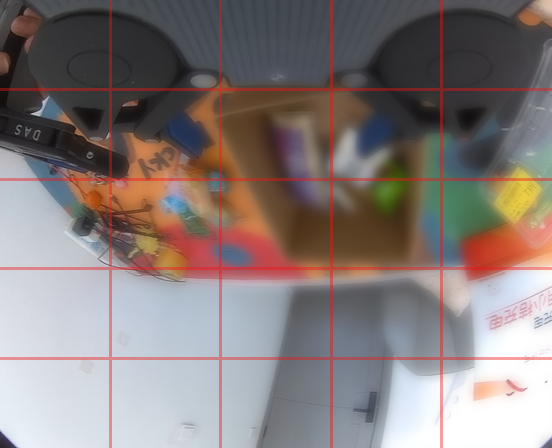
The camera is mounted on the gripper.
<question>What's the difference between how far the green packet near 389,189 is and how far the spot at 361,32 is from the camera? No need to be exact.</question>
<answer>Approx. 9 inches</answer>
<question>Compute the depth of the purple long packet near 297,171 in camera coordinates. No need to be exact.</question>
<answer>Approx. 11 inches</answer>
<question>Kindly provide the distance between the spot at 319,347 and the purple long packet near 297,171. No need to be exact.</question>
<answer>Approx. 74 inches</answer>
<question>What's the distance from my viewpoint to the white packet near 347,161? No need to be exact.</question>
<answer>Approx. 10 inches</answer>
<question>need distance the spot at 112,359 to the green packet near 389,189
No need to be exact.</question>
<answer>Approx. 41 inches</answer>
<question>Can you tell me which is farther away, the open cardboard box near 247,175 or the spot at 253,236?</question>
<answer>The spot at 253,236</answer>
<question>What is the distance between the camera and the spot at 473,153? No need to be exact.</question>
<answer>Approx. 10 inches</answer>
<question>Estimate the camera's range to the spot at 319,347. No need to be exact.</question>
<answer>Approx. 70 inches</answer>
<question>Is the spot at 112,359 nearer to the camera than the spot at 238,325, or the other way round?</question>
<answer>The spot at 112,359</answer>
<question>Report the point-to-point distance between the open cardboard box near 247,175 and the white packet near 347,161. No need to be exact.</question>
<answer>Approx. 4 inches</answer>
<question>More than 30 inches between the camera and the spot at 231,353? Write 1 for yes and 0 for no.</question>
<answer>1</answer>
